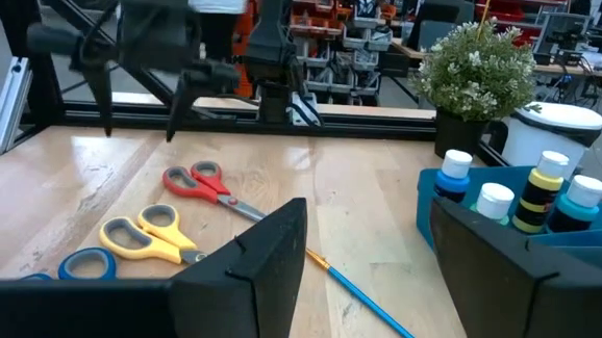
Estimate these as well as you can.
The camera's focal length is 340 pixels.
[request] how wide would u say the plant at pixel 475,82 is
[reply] Around 0.163 meters.
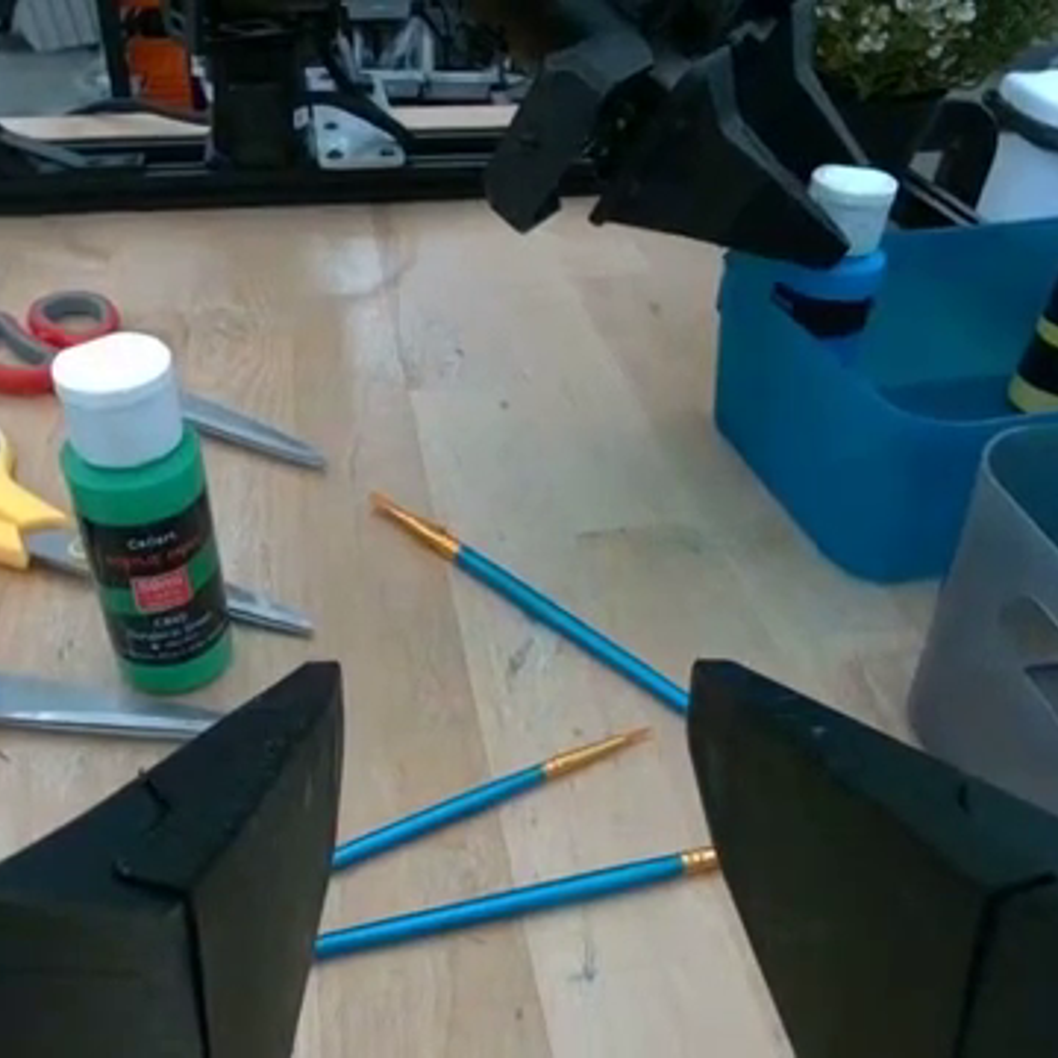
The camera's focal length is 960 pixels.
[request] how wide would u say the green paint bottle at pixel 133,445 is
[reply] Around 0.032 meters.
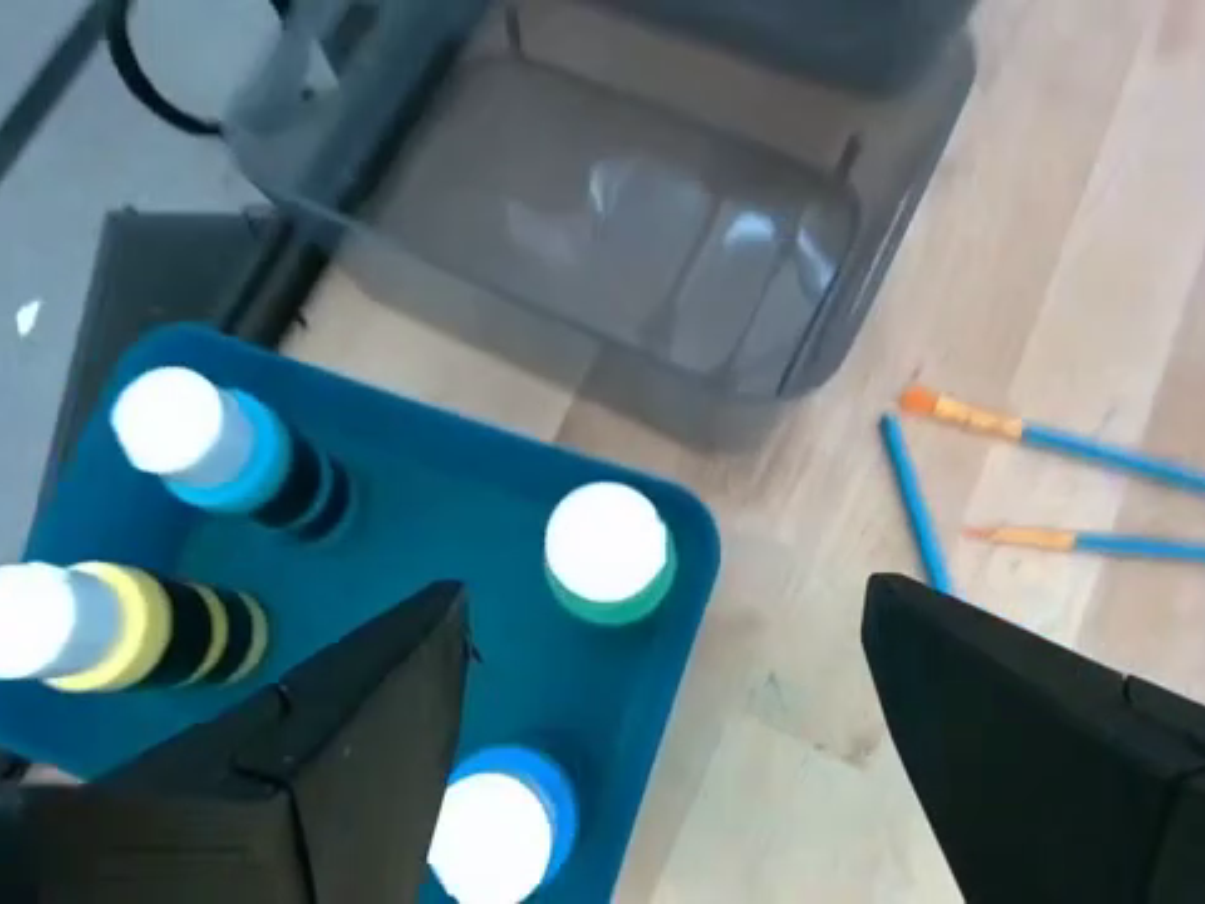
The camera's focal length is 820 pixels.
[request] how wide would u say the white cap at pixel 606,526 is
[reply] Around 0.028 meters.
